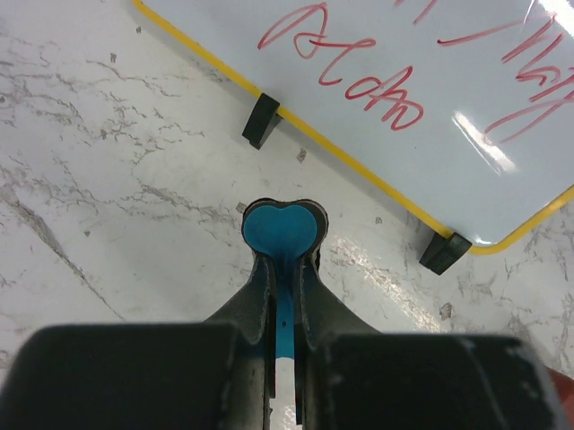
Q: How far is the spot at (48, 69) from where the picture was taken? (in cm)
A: 24.6 cm
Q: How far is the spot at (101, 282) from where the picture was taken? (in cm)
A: 24.0 cm
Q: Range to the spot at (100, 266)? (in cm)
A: 24.1 cm
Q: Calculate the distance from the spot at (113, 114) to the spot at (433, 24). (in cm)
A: 21.2 cm
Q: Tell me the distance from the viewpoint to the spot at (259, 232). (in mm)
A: 136 mm
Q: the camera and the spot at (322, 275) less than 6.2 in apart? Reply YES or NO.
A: NO
